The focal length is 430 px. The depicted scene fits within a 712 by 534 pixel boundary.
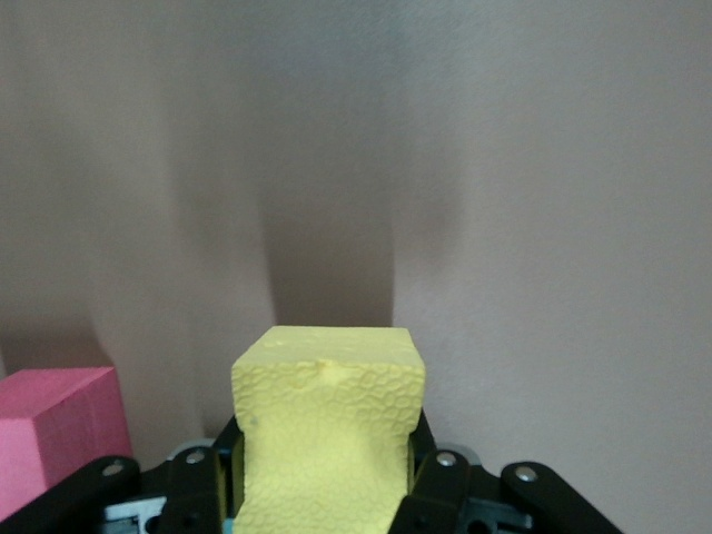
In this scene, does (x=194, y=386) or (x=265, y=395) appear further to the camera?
(x=194, y=386)

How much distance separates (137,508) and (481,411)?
0.182 metres

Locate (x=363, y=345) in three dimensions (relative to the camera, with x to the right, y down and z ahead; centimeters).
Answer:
(0.1, 2.6, 15.2)

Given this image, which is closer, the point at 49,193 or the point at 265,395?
the point at 265,395

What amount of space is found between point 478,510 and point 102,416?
21.7 cm

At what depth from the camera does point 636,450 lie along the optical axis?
0.770ft

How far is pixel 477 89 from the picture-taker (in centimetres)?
20.8

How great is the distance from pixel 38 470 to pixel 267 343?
139 millimetres

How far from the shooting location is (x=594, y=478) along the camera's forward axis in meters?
0.240

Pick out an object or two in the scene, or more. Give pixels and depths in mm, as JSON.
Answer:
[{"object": "loose pink block", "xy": [50, 428], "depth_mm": 201}]

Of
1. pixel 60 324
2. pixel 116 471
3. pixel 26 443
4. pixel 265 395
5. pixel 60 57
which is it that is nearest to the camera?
pixel 116 471

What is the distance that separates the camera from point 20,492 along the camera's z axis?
0.198m

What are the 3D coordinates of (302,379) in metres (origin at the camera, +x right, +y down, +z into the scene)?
(-0.017, 0.032, 0.128)

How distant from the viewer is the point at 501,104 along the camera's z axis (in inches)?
8.20

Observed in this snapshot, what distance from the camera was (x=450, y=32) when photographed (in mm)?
204

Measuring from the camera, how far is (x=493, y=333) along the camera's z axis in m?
0.229

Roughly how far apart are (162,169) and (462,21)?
167 millimetres

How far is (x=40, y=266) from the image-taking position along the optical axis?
24.1 centimetres
